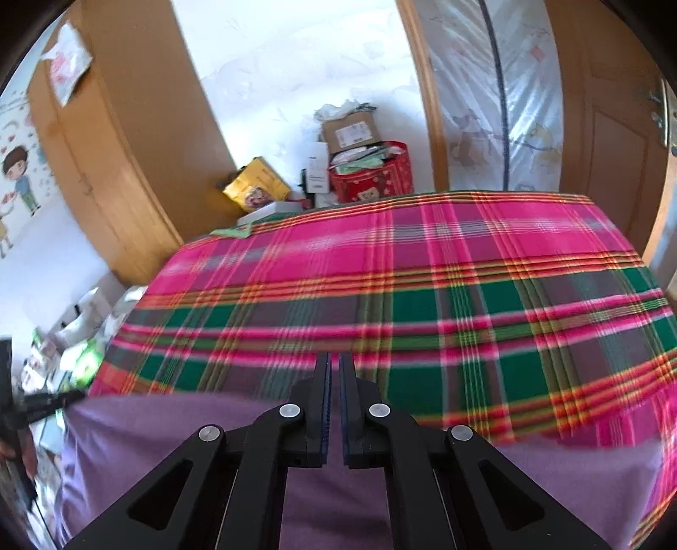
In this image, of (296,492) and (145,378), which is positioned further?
(145,378)

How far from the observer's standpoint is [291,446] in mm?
65

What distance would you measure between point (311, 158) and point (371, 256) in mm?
858

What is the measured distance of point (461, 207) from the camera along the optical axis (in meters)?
0.293

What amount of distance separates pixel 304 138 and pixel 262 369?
1110 mm

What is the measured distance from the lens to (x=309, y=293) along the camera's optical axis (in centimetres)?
25.6

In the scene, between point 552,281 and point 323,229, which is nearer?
point 552,281

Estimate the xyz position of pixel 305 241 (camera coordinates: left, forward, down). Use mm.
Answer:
(41, 324, -63)

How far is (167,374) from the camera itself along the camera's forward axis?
226 millimetres

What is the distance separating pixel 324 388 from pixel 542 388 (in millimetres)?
150

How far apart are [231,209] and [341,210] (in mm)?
1009

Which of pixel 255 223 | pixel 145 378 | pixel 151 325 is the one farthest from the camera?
pixel 255 223

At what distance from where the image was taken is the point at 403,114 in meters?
0.864

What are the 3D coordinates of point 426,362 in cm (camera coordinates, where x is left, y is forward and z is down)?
(-6.2, 17.2, 5.0)

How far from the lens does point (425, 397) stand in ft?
0.505

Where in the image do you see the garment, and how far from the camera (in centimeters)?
[169, 444], 15.0 centimeters

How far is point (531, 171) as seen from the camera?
1.065 meters

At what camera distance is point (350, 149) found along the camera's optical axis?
0.896m
